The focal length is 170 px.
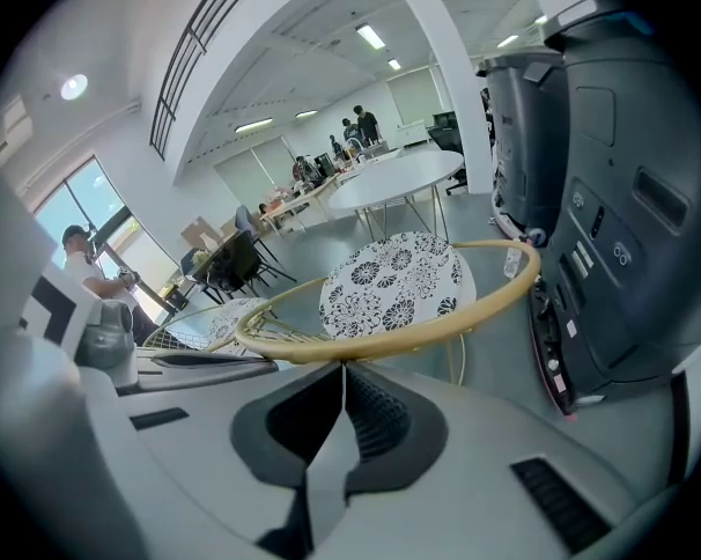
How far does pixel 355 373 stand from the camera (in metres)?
0.089

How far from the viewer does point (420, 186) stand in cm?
39.8

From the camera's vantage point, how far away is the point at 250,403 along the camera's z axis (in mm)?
55

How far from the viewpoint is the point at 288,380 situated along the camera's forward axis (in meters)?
0.076

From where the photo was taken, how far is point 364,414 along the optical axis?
0.079 metres

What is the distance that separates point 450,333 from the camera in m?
0.100

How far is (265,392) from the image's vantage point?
6.3 cm

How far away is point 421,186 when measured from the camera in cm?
39.7

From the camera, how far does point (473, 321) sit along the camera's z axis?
0.100 meters
